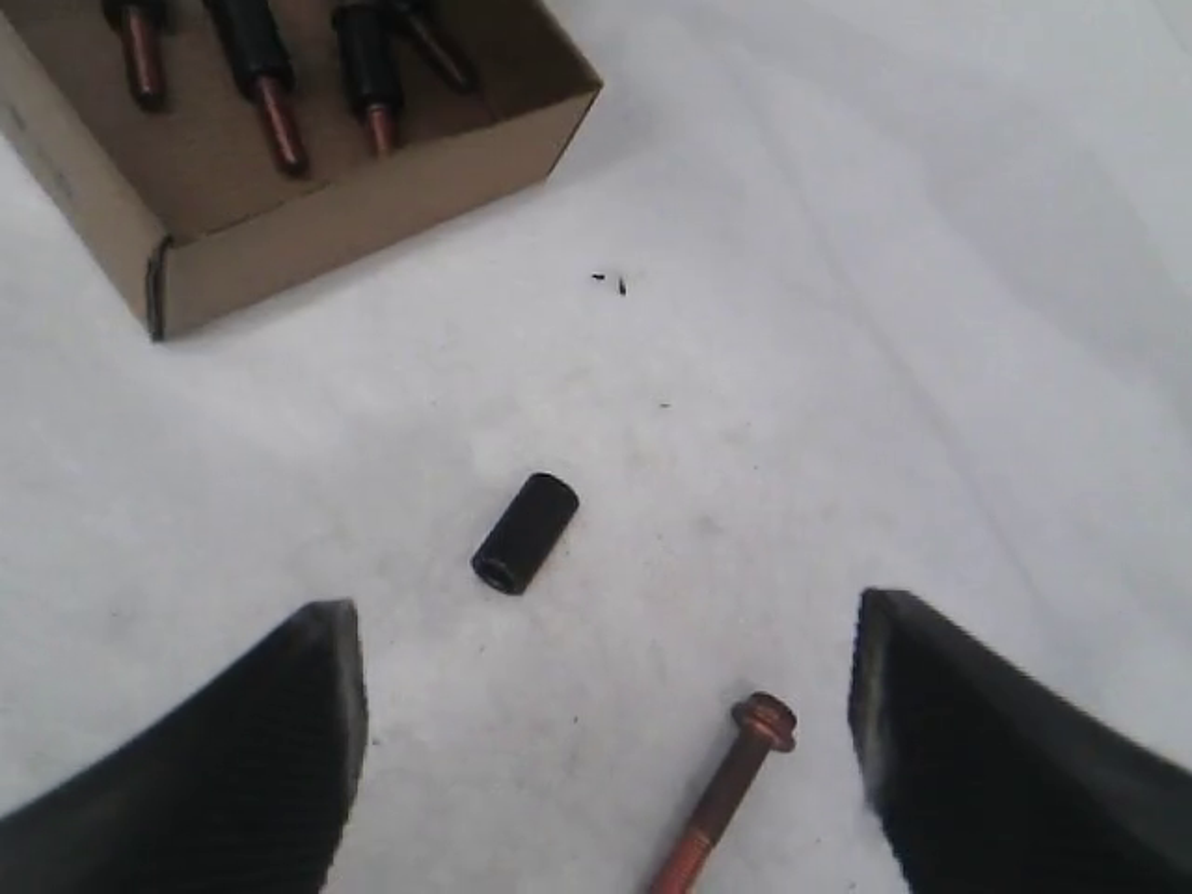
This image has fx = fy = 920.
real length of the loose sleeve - 36 millimeters.
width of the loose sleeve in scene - 17 millimeters.
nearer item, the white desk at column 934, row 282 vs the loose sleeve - The loose sleeve.
